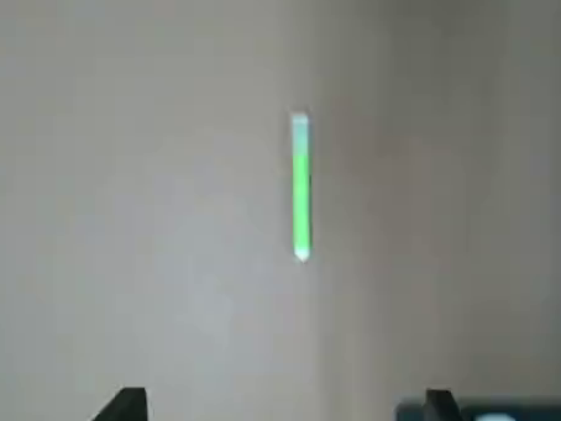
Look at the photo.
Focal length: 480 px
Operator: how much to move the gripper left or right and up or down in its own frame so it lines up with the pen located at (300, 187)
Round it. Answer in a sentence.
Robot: The in-plane displacement from the gripper axis to the pen located at (300, 187) amounts to 1 centimetre to the left and 6 centimetres up.
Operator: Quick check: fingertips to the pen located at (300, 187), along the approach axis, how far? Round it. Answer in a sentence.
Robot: Ignoring sideways offset, the pen located at (300, 187) is ahead of the fingertips along the approach axis by 30 centimetres.
